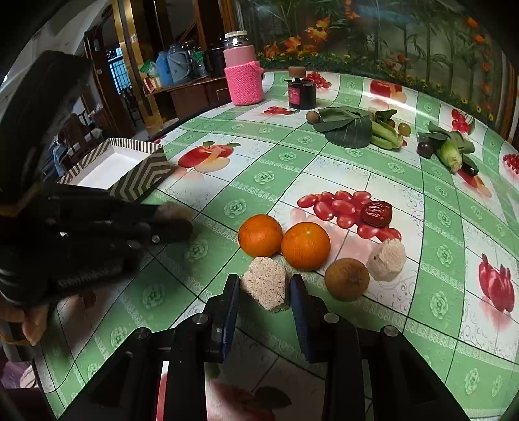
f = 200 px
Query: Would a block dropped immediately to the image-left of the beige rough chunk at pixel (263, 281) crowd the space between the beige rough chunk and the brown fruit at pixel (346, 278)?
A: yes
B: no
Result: B
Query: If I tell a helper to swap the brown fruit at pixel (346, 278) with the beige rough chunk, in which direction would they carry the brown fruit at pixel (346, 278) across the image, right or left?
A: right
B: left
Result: B
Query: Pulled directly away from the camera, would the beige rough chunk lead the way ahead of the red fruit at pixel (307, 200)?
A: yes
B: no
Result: B
